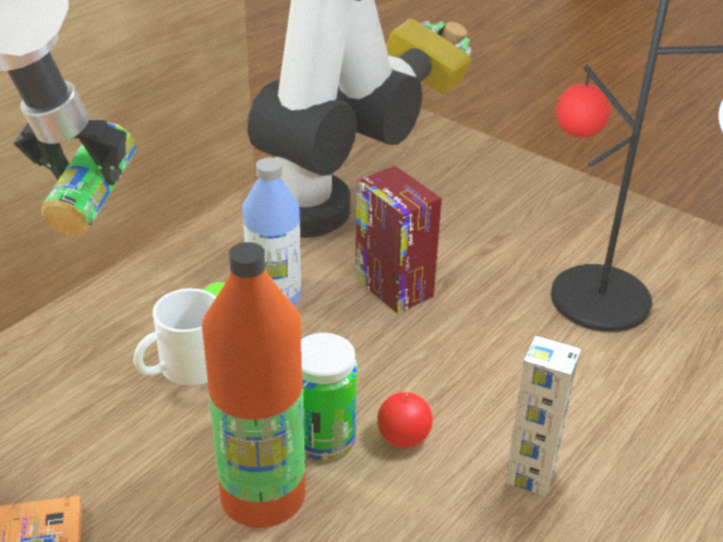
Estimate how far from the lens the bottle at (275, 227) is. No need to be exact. 47 inches.
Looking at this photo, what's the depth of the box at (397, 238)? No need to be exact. 47 inches.
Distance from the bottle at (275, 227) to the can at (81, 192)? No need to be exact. 9 inches.
